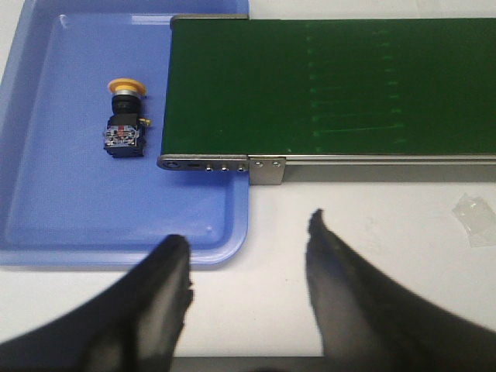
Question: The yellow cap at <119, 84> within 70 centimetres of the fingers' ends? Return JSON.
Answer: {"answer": true}

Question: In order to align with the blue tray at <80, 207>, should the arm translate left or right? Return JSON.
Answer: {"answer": "left"}

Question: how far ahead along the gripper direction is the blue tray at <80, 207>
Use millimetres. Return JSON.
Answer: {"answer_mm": 253}

